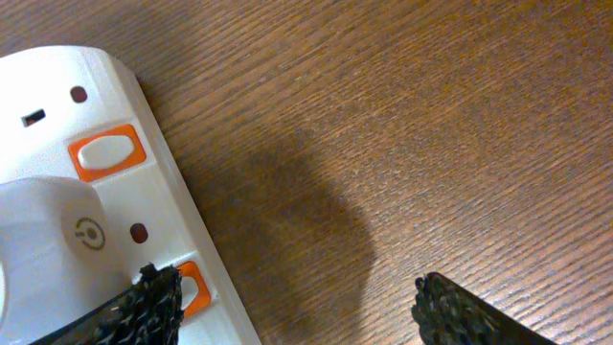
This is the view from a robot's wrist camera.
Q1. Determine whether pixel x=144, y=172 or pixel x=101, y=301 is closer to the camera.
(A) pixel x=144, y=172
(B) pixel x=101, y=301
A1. (B)

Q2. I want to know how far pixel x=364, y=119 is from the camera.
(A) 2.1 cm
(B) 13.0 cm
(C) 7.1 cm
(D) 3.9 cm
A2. (B)

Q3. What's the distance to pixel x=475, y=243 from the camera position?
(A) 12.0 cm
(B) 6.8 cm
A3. (A)

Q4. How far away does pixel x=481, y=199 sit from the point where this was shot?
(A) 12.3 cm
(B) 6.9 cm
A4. (A)

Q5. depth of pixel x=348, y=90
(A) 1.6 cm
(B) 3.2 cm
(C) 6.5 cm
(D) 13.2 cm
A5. (D)

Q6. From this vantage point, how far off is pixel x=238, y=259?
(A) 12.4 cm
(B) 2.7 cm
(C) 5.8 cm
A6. (A)

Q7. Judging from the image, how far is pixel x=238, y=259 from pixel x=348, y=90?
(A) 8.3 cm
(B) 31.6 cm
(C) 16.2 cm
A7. (A)

